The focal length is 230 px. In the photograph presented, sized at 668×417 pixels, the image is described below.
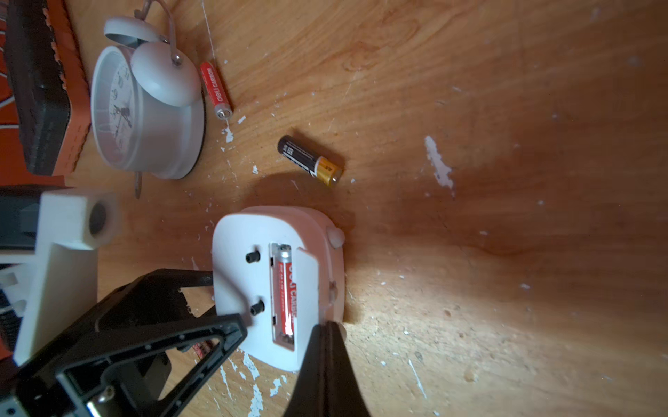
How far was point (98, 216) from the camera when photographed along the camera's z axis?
143mm

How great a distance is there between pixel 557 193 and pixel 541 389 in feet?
0.273

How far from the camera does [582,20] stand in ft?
0.304

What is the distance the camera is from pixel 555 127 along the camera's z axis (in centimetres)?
9.9

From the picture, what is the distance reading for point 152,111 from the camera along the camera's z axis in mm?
192

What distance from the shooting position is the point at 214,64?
0.707ft

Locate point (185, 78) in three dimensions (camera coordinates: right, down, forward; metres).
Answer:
(-0.116, -0.096, 0.192)

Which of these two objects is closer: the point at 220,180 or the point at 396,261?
the point at 396,261

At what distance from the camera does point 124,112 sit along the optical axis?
8.54 inches

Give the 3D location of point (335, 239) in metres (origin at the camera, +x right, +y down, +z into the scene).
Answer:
(0.005, 0.020, 0.139)

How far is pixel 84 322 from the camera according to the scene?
14.3 centimetres

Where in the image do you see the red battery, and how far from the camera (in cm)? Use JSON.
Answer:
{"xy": [287, 295], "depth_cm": 13.6}

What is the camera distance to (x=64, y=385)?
0.111 metres

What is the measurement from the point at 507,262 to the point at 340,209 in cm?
9.2

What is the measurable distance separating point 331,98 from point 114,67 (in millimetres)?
226

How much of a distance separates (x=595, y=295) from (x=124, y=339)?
8.76 inches

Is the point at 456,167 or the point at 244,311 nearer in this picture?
the point at 456,167

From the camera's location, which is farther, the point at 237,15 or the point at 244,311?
the point at 237,15
